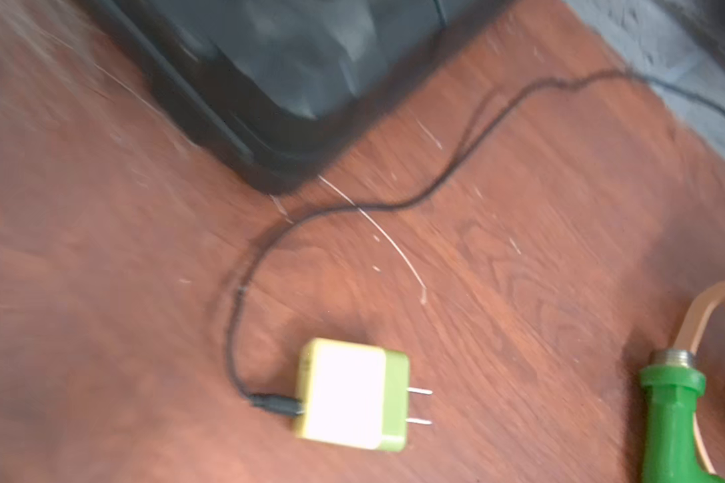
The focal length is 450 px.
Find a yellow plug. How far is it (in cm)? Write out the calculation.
Position in the image: (355, 394)
Opposite edges: (297, 386), (407, 403)
Apparent size = sqrt((407 - 297)^2 + (403 - 386)^2) = 111 px
Actual size: about 5.2 cm
Distance = focal length * actual size / apparent size = 450 * 5.2 / 111 = 21.1 cm
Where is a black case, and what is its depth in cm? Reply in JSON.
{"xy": [320, 25], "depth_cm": 16.7}
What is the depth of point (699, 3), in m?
0.336
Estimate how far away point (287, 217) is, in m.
0.226
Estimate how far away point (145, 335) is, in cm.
19.6
